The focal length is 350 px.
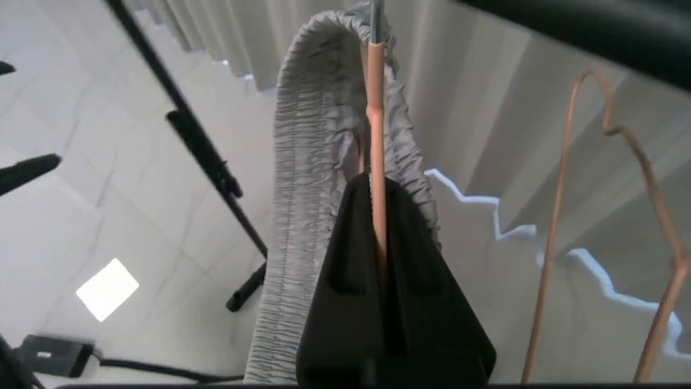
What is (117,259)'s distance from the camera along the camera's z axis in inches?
49.05

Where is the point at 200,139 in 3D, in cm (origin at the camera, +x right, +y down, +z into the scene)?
(-26.4, -10.3, 64.8)

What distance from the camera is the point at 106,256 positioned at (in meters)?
1.255

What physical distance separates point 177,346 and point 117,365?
0.186 meters

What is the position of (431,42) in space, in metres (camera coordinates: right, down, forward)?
(0.228, -0.390, 0.887)

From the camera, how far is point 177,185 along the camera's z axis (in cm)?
139.8

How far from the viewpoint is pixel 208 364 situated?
3.481 feet

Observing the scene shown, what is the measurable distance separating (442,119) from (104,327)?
1.276 metres

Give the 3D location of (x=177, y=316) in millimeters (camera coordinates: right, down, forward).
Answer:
(-542, 398, 1140)

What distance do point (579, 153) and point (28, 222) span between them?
1.871 m

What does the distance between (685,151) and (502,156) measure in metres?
0.405

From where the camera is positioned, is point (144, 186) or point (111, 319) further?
point (144, 186)

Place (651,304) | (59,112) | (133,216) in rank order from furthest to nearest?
1. (59,112)
2. (133,216)
3. (651,304)

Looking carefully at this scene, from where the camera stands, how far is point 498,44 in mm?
783

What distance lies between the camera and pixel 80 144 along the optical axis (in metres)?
1.533

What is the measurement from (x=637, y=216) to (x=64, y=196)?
1.933 meters

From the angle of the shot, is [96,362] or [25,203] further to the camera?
[25,203]

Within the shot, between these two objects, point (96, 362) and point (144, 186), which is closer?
point (96, 362)

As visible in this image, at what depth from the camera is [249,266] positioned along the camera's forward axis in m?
1.212

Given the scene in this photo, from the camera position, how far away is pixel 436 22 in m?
0.832

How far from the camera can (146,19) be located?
1.959m

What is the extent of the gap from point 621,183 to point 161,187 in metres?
1.508

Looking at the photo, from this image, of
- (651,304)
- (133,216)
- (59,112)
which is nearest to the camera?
(651,304)
